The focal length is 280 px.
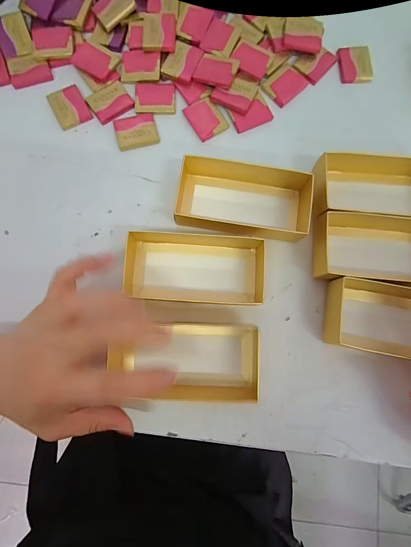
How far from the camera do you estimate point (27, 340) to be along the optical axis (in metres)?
0.19

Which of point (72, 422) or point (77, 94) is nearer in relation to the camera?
point (72, 422)

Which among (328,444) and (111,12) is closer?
(328,444)

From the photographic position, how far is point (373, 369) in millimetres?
249

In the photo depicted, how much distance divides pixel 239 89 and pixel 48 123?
190 millimetres

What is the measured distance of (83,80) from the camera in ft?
0.92

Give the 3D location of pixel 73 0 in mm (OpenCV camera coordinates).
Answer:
(-137, -284, 292)

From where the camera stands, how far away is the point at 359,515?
0.90m

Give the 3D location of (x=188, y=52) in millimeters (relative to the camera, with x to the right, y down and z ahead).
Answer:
(-17, -222, 283)

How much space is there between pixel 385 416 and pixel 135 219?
11.13 inches

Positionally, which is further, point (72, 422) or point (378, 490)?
point (378, 490)

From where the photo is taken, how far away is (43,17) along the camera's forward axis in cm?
28.3

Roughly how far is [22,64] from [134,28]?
11.8 cm

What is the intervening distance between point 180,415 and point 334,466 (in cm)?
96.3

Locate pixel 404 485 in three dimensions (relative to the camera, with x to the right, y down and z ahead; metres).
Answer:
(0.628, 0.670, 0.889)

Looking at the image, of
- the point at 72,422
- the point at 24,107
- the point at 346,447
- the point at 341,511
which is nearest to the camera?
the point at 72,422

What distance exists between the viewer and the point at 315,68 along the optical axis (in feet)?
0.96

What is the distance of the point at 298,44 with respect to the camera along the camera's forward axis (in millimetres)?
286

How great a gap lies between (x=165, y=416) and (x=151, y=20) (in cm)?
37.5

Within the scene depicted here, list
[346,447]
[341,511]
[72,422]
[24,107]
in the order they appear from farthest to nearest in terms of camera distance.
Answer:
[341,511], [24,107], [346,447], [72,422]

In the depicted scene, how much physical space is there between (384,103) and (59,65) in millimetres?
334

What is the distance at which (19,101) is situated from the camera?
10.94 inches

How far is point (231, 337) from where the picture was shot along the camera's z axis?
9.34 inches
